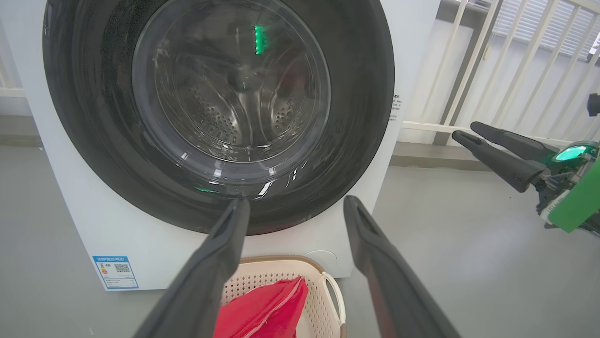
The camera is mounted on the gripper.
Checking: how far is the spot at pixel <499, 98> from my camera right now? Round it.
Answer: 1.60 metres.
what is distance between the spot at pixel <499, 98> and the spot at pixel <391, 80>
Round it.
Answer: 1.78 metres.
Which of the spot at pixel <480, 72> and the spot at pixel <391, 80> is at the greater distance from the camera?
Answer: The spot at pixel <480, 72>.
Along the viewing direction, how far away is the spot at pixel <203, 68>? Round it.
Answer: 0.40 metres.
